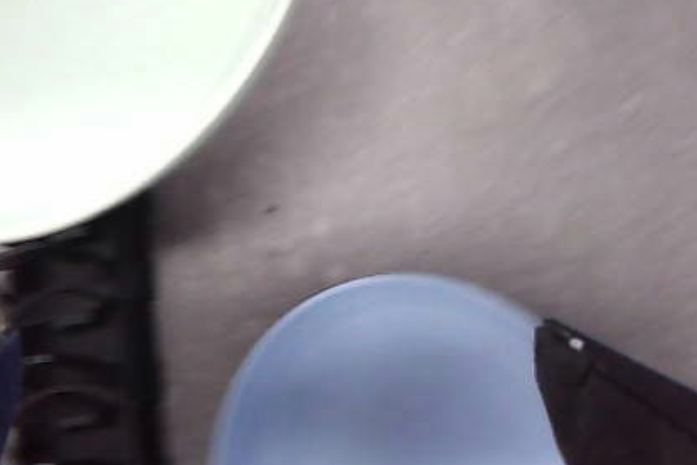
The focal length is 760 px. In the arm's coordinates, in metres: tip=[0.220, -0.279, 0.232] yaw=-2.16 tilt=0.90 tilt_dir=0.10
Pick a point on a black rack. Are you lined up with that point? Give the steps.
Black rack: pixel (73, 413)
Where the gripper would land if lowered vertically: (636, 389)
Offset right in the picture ≈ -0.292 m
Offset up in the picture ≈ -0.005 m
Picture right, in the arm's axes = (cos(yaw), sin(yaw)) = (cos(-2.16), sin(-2.16)) = (-0.556, -0.831)
Picture up, in the arm's axes = (-sin(yaw), cos(yaw)) = (0.831, -0.556)
Move = offset right × picture right + offset up × picture up = -0.292 × (-0.556, -0.831) + (-0.005) × (0.831, -0.556) = (0.158, 0.245) m
Target = tip + move = (0.220, -0.279) + (0.158, 0.245) = (0.378, -0.034) m
Length of the move = √(0.158² + 0.245²) = 0.292 m
Lined up (within 0.02 m)? 0.292 ≥ 0.02, so no
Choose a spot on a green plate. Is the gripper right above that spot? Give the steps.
Green plate: pixel (66, 2)
Where the gripper would land if lowered vertically: (636, 389)
Offset right in the picture ≈ -0.170 m
Offset up in the picture ≈ 0.163 m
Picture right, in the arm's axes = (cos(yaw), sin(yaw)) = (cos(-2.16), sin(-2.16)) = (-0.556, -0.831)
Picture up, in the arm's axes = (-sin(yaw), cos(yaw)) = (0.831, -0.556)
Move = offset right × picture right + offset up × picture up = -0.170 × (-0.556, -0.831) + 0.163 × (0.831, -0.556) = (0.230, 0.051) m
Target = tip + move = (0.220, -0.279) + (0.230, 0.051) = (0.450, -0.228) m
Length of the move = √(0.230² + 0.051²) = 0.236 m
Lined up (within 0.02 m)? 0.236 ≥ 0.02, so no
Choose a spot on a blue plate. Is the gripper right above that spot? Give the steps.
Blue plate: pixel (393, 440)
Where the gripper would land if lowered vertically: (636, 389)
Offset right in the picture ≈ -0.105 m
Offset up in the picture ≈ -0.020 m
Picture right, in the arm's axes = (cos(yaw), sin(yaw)) = (cos(-2.16), sin(-2.16)) = (-0.556, -0.831)
Picture up, in the arm's axes = (-sin(yaw), cos(yaw)) = (0.831, -0.556)
Move = offset right × picture right + offset up × picture up = -0.105 × (-0.556, -0.831) + (-0.020) × (0.831, -0.556) = (0.042, 0.098) m
Target = tip + move = (0.220, -0.279) + (0.042, 0.098) = (0.262, -0.181) m
Length of the move = √(0.042² + 0.098²) = 0.107 m
Lined up (within 0.02 m)? 0.107 ≥ 0.02, so no
